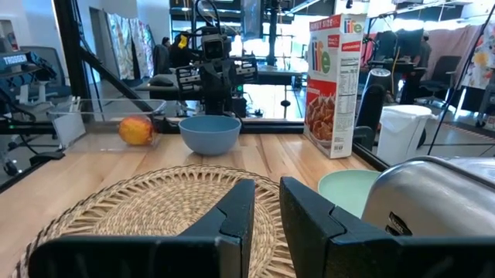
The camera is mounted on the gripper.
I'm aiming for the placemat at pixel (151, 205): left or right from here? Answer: left
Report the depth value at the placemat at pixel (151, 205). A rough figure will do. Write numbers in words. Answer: fifteen inches
